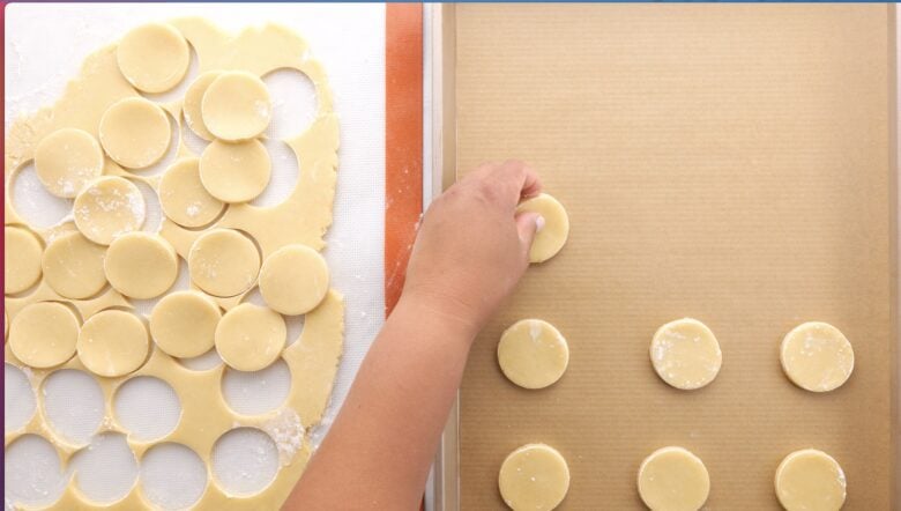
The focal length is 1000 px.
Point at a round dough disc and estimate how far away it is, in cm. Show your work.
Position in the image: (154, 57)
Endpoints: (116, 56), (190, 59)
Size in the image = √((190 - 116)² + (59 - 56)²) = 74 px
Physical size ≈ 5.3 cm
Depth = focal length · physical size / size in the image = 1000 · 5.3 / 74 = 71.6 cm
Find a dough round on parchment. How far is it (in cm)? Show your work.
Position in the image: (817, 356)
Endpoints: (782, 340), (850, 374)
Size in the image = √((850 - 782)² + (374 - 340)²) = 76 px
Physical size ≈ 5.2 cm
Depth = focal length · physical size / size in the image = 1000 · 5.2 / 76 = 68.4 cm
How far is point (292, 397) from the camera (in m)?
0.70
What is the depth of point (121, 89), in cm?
72.4
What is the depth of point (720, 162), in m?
0.70
